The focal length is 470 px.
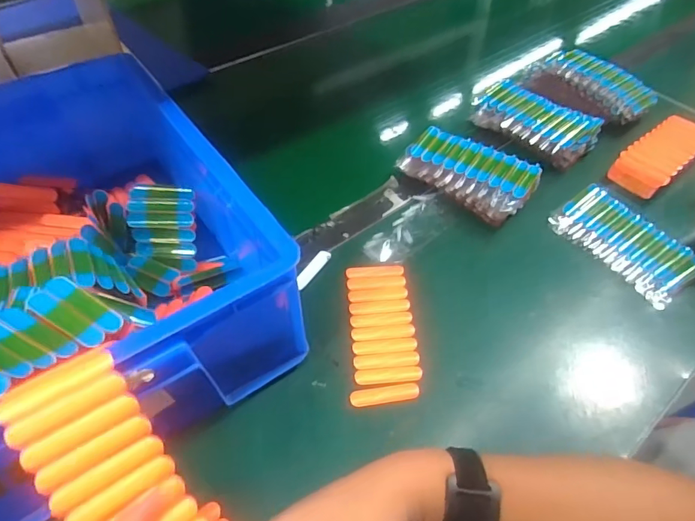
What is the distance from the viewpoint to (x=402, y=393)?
43.3cm

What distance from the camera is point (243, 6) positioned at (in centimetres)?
166.9

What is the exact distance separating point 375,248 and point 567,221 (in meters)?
0.24

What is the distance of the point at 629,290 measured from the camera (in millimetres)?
496

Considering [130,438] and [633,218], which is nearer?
[130,438]

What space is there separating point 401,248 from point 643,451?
490mm

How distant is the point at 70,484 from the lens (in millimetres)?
286

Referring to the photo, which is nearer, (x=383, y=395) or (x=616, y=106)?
(x=383, y=395)

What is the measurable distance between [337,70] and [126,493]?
1668mm

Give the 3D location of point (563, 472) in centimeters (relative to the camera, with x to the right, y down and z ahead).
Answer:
(17.6, 17.3, 37.4)

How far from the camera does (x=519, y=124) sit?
0.65 m

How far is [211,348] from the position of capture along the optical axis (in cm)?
36.2

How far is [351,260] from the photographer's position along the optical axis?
53.1 centimetres

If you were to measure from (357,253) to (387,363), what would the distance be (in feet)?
0.45

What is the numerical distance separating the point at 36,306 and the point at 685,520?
1.536ft

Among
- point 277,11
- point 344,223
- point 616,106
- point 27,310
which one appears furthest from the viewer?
point 277,11

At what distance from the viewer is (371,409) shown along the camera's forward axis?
0.43m

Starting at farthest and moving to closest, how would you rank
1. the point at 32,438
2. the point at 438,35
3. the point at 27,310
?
the point at 438,35
the point at 27,310
the point at 32,438

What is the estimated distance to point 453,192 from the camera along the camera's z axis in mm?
566

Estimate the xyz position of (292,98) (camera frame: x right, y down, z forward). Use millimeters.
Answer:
(-209, -622, 1827)

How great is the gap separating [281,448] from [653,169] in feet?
1.91

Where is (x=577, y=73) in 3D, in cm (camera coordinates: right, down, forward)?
(34.9, -28.3, 69.4)

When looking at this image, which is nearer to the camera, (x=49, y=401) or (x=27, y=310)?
(x=49, y=401)
